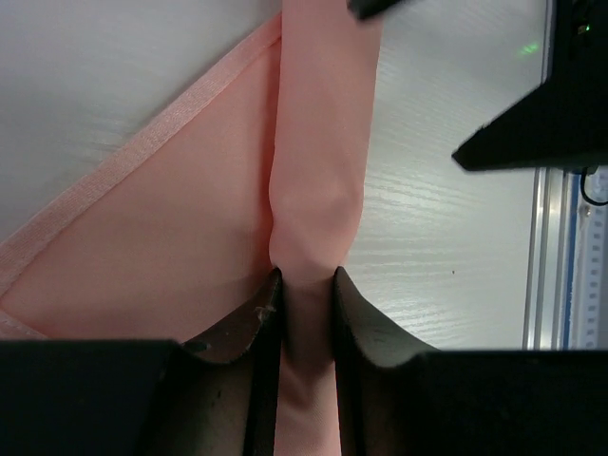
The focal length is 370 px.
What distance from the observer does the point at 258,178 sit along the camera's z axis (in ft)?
0.478

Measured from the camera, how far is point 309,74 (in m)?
0.139

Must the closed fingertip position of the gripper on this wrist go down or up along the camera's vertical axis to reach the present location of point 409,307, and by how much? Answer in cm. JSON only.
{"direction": "down", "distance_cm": 2.3}

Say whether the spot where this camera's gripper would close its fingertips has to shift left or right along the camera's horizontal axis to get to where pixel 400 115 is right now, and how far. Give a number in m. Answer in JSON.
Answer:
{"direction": "right", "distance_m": 0.048}

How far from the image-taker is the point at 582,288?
327 millimetres

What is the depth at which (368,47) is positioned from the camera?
0.493 ft

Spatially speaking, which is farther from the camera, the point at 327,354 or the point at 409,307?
the point at 409,307

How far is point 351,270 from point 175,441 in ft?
0.460

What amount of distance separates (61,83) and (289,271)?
9.2 cm

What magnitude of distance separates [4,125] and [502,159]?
0.505 ft

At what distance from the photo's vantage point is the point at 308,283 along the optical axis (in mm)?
135

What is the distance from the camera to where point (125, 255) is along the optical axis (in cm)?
12.0

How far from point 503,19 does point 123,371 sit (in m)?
0.298

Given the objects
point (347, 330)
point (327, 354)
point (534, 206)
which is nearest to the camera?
point (347, 330)

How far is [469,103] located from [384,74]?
73mm

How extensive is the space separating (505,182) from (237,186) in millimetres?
196

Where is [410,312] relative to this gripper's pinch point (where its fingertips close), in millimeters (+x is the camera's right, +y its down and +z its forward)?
(57, 26, 52)

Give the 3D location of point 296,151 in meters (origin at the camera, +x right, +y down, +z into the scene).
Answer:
(-0.005, -0.029, 0.137)

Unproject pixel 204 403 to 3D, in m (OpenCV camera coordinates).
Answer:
(-0.014, 0.023, 0.049)

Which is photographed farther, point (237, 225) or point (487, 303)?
point (487, 303)

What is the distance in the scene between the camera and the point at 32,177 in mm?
105

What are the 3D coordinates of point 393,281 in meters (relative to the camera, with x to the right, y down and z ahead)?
(0.044, 0.027, 0.193)

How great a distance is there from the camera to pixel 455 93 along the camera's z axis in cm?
21.7

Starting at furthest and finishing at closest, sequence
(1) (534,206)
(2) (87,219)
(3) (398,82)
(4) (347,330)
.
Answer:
1. (1) (534,206)
2. (3) (398,82)
3. (2) (87,219)
4. (4) (347,330)

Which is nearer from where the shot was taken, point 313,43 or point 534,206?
point 313,43

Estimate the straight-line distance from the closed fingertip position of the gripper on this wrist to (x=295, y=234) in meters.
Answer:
0.022

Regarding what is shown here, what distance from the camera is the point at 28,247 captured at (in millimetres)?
105
